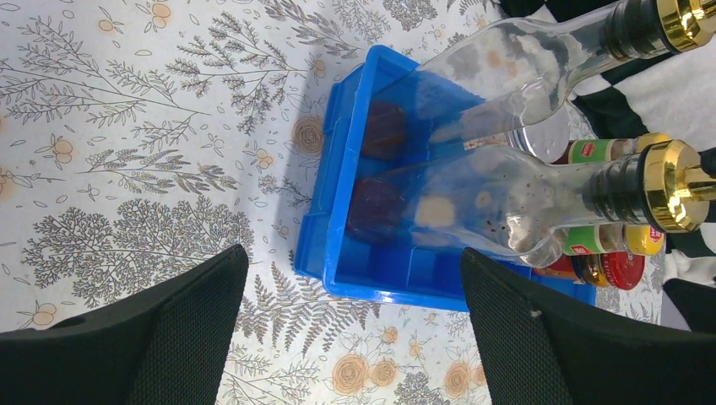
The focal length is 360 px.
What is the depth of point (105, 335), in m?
0.065
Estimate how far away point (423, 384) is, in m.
0.404
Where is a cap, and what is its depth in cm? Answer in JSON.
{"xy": [642, 236], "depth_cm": 26.0}
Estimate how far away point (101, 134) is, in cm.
26.9
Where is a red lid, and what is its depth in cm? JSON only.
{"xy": [622, 265], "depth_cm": 34.5}
